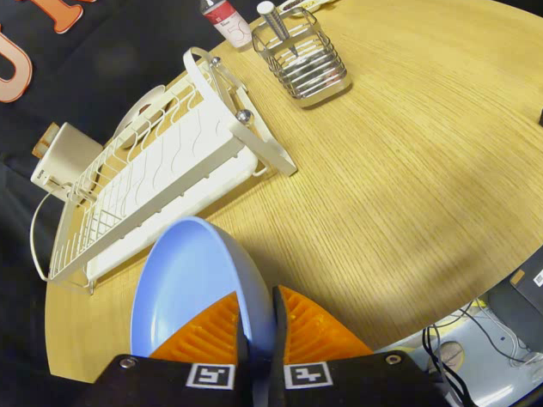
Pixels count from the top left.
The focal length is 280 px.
(1) What depth would a depth sensor at the camera report for the plate located at (195,279) in millimetres?
Solution: around 216 mm
(2) In this picture, how far from the camera is the basket located at (306,65) in millimetres?
Solution: around 240 mm
(3) How far is the dish rack located at (156,173) away from the basket located at (306,65) in millimetres?
Solution: around 296 mm
(4) How far is the plate located at (195,279) away from pixel (96,295) in millimetres?
Solution: around 269 mm
(5) How big is the depth gap between pixel (76,227) and pixel (442,6) in millimetres?
Solution: around 322 mm
(6) camera to the dish rack located at (156,173) distance pls
Report lengths in millimetres.
Solution: around 416 mm
